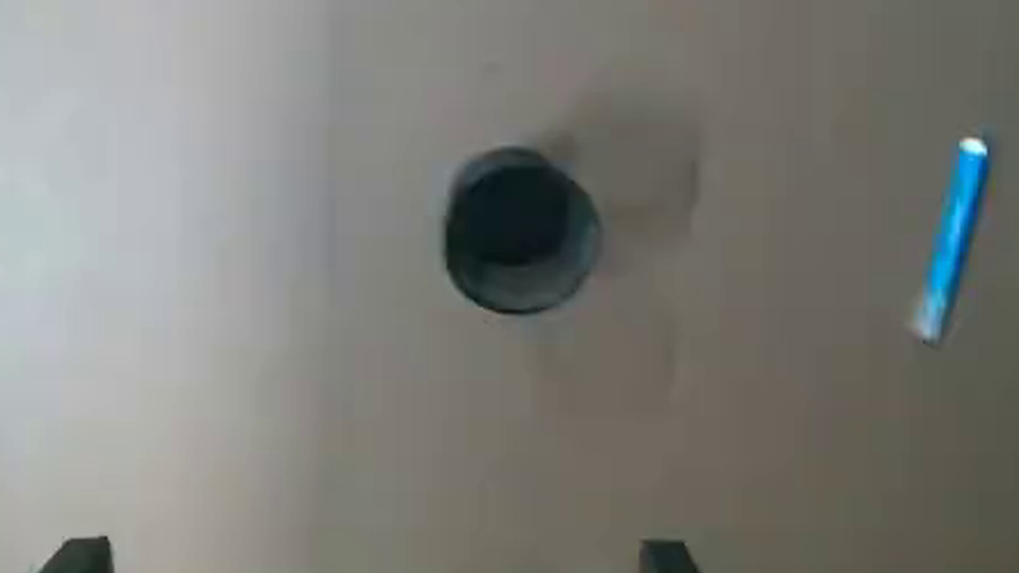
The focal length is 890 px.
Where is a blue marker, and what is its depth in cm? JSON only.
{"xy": [946, 239], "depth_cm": 59.2}
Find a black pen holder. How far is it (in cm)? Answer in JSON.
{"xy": [518, 228], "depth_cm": 59.0}
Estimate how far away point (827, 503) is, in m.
0.635
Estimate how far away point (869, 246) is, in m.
0.595
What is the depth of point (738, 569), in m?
0.649
